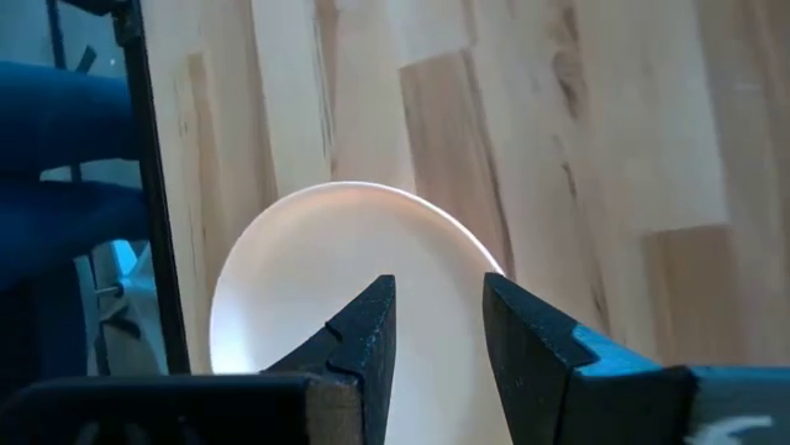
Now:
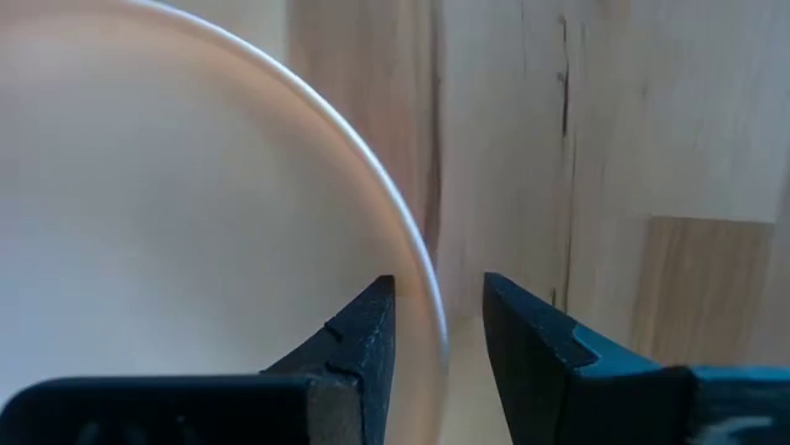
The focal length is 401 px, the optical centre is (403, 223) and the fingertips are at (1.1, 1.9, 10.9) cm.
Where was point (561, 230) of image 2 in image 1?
[588, 256]
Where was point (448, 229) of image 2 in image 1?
[520, 268]
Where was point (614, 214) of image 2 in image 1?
[618, 235]
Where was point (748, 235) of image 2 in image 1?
[714, 236]
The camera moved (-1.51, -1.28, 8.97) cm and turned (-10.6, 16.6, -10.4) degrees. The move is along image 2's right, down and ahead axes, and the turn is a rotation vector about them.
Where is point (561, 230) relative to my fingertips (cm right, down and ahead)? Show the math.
Match in image 1: (588, 256)
Lens distortion: small
With the camera's turn undone = (588, 256) rotated by (10.6, -16.6, 10.4) degrees = (459, 202)
Disparity in x = 459 − 561 = -102 px
Pixels from centre = 459 − 403 = 56 px
Depth = (focal length × move right − pixels from centre × move ahead) ÷ disparity = (401 × (-1.51) − 56 × 8.97) ÷ (-102) = (-605.51 − 502.32) ÷ (-102) = -1107.83 ÷ (-102) = 10.9 cm
Right of the camera = (x − centre x) × depth ÷ focal length = (561 − 403) × 10.9 ÷ 401 = 4.3 cm
Down from the camera = (y − centre y) × depth ÷ focal length = (230 − 223) × 10.9 ÷ 401 = 0.2 cm
Offset = (right, down, depth) − fingertips = (4.3, 0.2, 10.9) − (1.1, 1.9, 10.9) = (3.2, -1.7, 0.0) cm
Between the fingers? maybe
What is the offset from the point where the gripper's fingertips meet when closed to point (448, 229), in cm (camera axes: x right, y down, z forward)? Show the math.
Match in image 1: (520, 268)
Lens distortion: small
With the camera's turn undone = (520, 268) rotated by (10.6, -16.6, 10.4) degrees = (398, 202)
Disparity in x = 398 − 448 = -50 px
Pixels from centre = 398 − 403 = -5 px
Depth = (focal length × move right − pixels from centre × move ahead) ÷ disparity = (401 × (-1.51) − (-5) × 8.97) ÷ (-50) = (-605.51 − (-44.85)) ÷ (-50) = -560.66 ÷ (-50) = 11.2 cm
Right of the camera = (x − centre x) × depth ÷ focal length = (448 − 403) × 11.2 ÷ 401 = 1.3 cm
Down from the camera = (y − centre y) × depth ÷ focal length = (229 − 223) × 11.2 ÷ 401 = 0.2 cm
Offset = (right, down, depth) − fingertips = (1.3, 0.2, 11.2) − (1.1, 1.9, 10.9) = (0.2, -1.7, 0.3) cm
Between the fingers? maybe
